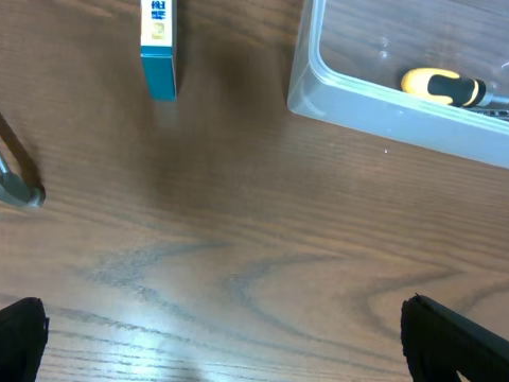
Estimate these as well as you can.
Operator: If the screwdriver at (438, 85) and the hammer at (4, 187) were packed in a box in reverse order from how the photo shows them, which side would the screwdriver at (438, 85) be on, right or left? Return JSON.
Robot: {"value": "left"}
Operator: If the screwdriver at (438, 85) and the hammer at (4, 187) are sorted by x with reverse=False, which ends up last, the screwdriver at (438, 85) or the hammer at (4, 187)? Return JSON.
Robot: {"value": "the screwdriver"}
